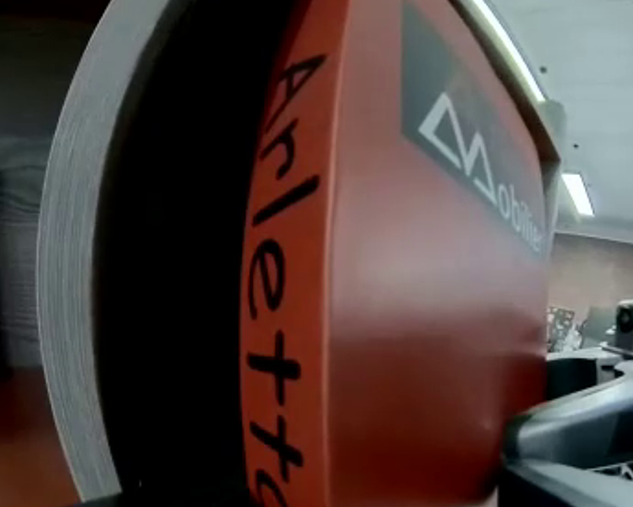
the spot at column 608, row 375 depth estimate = 10.0 cm
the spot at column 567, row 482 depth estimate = 4.1 cm
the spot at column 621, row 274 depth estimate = 253.9 cm
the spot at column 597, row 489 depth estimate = 3.1 cm
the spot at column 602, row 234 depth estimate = 287.1 cm
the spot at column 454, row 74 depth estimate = 10.0 cm
